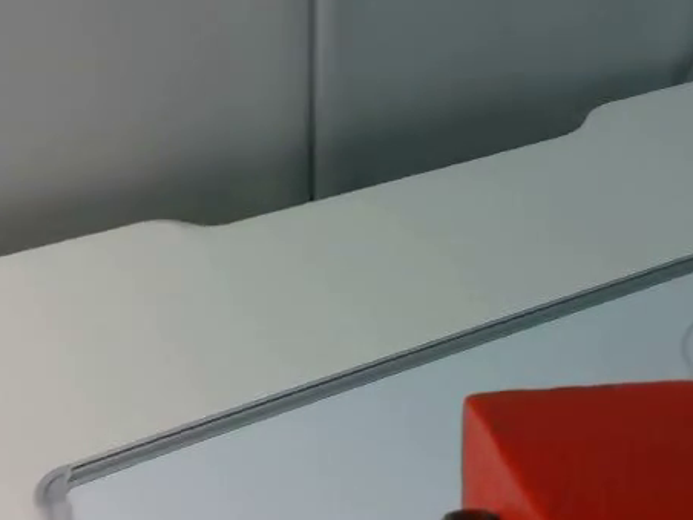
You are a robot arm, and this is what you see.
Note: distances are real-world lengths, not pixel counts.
I'm wondering how far the spot at pixel <342, 140> is from the spot at pixel <158, 421>. A rough figure will do.

13 inches

how far away is the spot at pixel <327, 54> from the camera in this shot
A rough figure will do.

31 inches

As seen in the photo, which lies farther from the camera: the spot at pixel <158, 421> or the spot at pixel <515, 19>?

the spot at pixel <515, 19>

Of the spot at pixel <666, 499> and the spot at pixel <551, 100>, which one is farther from the camera?

the spot at pixel <551, 100>

What's the depth of the spot at pixel <357, 66> in this frame? A rough figure will do.

31 inches

Find the distance between the spot at pixel <342, 140> and the camera. A rough figure will do.

33 inches

In the actual world, the spot at pixel <551, 100> is how far from the spot at pixel <515, 19>? A rough figure will do.

4 inches

